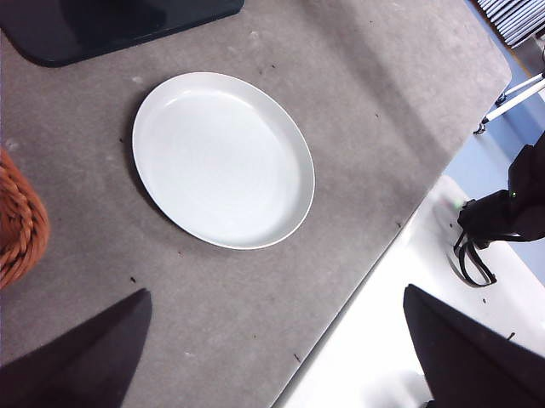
> Relative to my gripper, is the plate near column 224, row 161 on the left or the right?
left
> How far do the fingertips need to slide left or right to match up with the wicker basket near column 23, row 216?
left by 0.150 m
> How far ahead of the fingertips, in the direction they point, is the plate?
0.268 m
> Distance from the jaw tips to the wicker basket along the approach axis?
0.105 m
